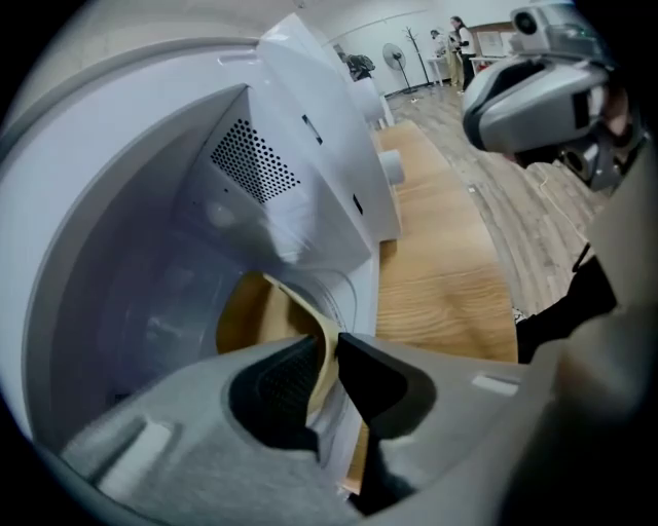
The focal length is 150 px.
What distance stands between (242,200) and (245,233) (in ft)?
0.189

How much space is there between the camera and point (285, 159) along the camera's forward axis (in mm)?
85

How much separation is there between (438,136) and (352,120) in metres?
2.310

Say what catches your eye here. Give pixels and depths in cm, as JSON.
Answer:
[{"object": "perforated vent panel", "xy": [253, 159], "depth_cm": 8.6}]

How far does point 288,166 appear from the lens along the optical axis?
0.090m

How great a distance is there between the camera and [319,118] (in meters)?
0.087

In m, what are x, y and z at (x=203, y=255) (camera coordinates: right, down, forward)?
(-0.222, -0.007, 0.234)

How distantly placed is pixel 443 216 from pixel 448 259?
70 millimetres

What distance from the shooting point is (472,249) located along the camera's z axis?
15.1 centimetres

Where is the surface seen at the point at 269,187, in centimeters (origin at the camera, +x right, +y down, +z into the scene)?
(-4.4, -5.4, 10.7)

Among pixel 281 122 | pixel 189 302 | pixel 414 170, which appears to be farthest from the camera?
pixel 414 170

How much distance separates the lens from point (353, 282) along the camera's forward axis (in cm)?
17.0

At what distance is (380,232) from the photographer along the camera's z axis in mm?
192

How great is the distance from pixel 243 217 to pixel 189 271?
18.3 cm

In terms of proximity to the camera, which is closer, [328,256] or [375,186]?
[375,186]

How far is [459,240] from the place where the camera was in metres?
0.165

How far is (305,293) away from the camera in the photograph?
0.644ft

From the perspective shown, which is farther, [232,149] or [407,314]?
[407,314]
